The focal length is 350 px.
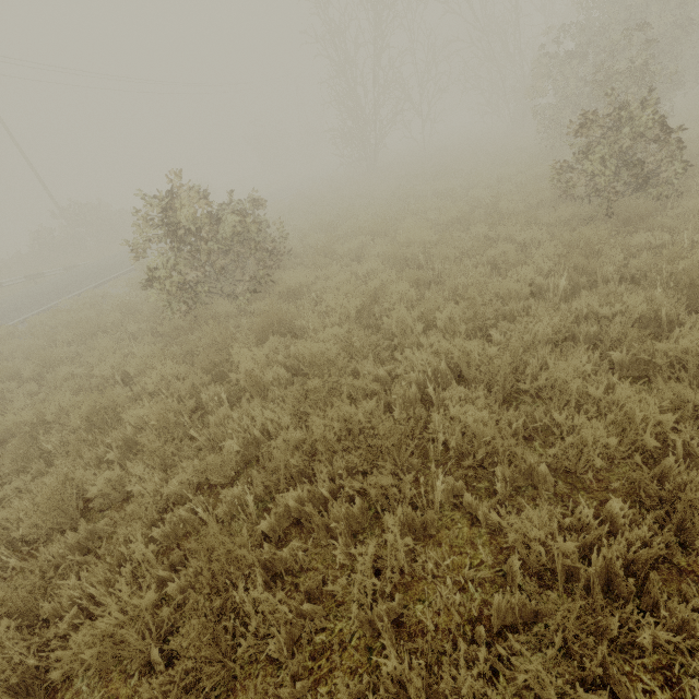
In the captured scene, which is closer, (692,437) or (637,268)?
(692,437)

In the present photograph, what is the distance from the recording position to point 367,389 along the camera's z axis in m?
4.03

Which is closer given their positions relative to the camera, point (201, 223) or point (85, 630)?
point (85, 630)

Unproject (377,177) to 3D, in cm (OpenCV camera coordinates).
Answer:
(171, -1054, 2142)

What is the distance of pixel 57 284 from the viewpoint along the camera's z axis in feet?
52.1

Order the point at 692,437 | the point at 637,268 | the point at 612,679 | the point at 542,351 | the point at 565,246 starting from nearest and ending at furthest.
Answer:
the point at 612,679, the point at 692,437, the point at 542,351, the point at 637,268, the point at 565,246

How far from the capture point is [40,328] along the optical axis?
10148 millimetres

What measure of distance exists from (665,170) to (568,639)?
26.4ft

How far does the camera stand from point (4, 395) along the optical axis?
22.8 ft

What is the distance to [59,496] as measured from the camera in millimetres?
3686

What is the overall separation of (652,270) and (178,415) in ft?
21.5

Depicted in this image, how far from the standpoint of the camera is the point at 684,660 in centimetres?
184

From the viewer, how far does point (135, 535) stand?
10.4ft

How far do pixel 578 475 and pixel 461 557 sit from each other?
4.02 ft

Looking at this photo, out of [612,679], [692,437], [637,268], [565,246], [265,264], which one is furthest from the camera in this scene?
[265,264]

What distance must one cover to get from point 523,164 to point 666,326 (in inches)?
410

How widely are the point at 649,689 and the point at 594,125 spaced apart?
8087 mm

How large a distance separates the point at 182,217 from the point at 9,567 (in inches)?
233

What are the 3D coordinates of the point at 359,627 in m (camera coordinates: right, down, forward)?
(0.07, 1.92, 2.41)

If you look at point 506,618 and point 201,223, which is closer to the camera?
point 506,618

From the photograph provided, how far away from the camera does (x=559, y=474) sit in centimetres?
299

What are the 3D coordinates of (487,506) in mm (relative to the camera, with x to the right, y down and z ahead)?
(1089, 1235, 2754)

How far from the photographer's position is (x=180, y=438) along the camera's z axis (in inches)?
186
